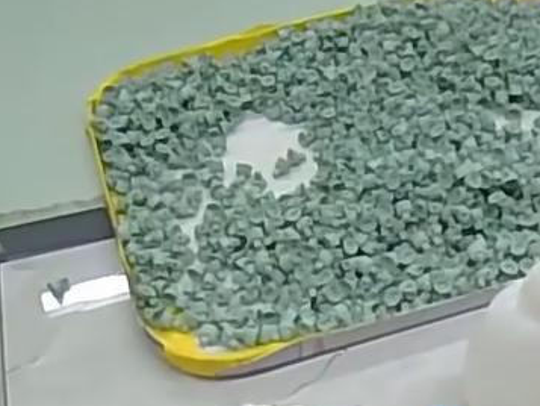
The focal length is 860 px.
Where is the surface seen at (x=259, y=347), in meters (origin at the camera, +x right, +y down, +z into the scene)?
(-0.004, 0.060, 0.357)

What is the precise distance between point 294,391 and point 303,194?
101 millimetres

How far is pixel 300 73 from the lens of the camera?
0.47 metres

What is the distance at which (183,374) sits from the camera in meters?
0.36

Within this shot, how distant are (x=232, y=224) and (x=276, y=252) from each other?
0.095 ft

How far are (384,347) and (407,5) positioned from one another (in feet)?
0.69

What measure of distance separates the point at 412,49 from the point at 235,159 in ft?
0.38

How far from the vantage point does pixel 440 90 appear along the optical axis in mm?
450

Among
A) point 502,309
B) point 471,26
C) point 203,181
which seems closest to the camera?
point 502,309

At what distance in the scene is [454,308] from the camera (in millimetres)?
365

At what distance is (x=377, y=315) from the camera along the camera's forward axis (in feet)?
1.19

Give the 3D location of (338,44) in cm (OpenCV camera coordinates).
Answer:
(3.7, -8.6, 47.7)

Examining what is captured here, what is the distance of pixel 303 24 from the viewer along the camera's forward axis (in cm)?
48.9

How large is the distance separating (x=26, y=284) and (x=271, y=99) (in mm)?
157

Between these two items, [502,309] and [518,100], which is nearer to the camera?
[502,309]

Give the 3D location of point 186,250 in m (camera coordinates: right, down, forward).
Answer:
(-0.038, 0.022, 0.397)

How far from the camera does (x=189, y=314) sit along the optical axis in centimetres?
37.3

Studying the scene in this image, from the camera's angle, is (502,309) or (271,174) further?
(271,174)

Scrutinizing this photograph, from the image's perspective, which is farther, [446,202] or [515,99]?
[515,99]

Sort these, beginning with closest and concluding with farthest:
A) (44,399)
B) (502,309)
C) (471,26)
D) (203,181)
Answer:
(502,309)
(44,399)
(203,181)
(471,26)

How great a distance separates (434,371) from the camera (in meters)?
0.36

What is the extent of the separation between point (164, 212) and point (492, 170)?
156 millimetres

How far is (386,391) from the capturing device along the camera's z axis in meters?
0.35
